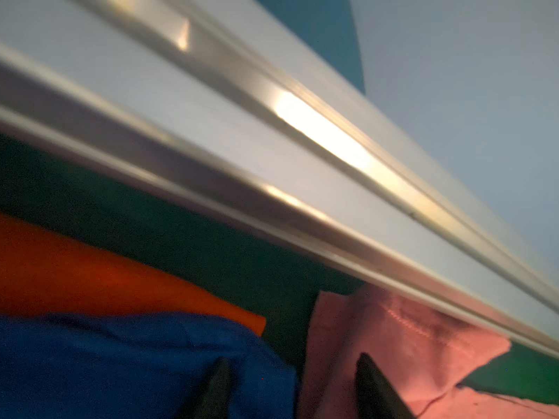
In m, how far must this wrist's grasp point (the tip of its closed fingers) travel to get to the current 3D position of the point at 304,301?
0.048

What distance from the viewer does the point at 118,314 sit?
0.087m

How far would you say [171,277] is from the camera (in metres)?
0.103

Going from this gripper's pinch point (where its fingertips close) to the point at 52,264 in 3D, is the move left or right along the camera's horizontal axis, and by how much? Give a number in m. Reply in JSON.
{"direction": "left", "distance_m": 0.082}

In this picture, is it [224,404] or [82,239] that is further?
[82,239]

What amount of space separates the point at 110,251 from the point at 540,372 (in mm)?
471

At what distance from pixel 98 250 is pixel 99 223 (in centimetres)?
1.3

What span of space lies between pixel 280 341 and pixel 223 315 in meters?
0.042

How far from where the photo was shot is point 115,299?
0.088 m

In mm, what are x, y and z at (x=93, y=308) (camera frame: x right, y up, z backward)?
(-64, -32, -84)

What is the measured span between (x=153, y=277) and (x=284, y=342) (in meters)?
0.077

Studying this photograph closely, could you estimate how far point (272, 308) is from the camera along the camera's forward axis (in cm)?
12.9

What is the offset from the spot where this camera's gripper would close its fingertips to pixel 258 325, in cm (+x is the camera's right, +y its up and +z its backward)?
(-1.6, 0.1, -2.5)

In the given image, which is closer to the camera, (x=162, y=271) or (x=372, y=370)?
(x=372, y=370)

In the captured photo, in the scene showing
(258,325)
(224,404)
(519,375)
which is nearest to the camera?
(224,404)

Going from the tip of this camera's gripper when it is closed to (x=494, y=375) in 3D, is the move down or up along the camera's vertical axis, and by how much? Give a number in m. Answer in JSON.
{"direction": "down", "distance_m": 0.103}

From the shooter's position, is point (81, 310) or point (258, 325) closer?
point (81, 310)

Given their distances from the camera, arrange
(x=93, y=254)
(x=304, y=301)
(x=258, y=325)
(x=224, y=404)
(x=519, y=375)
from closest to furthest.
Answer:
(x=224, y=404) → (x=93, y=254) → (x=258, y=325) → (x=304, y=301) → (x=519, y=375)

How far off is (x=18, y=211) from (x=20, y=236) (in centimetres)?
1.4

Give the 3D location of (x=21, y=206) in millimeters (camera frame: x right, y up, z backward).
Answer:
(-96, 1, -94)

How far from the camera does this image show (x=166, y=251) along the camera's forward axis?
0.111 m

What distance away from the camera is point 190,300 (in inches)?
4.01

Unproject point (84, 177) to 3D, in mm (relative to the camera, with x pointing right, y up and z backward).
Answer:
(-80, 12, -103)

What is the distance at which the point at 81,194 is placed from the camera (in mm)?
101

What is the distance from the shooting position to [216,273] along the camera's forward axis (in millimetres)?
119

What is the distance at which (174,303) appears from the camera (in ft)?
0.320

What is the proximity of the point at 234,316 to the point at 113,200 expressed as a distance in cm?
7.1
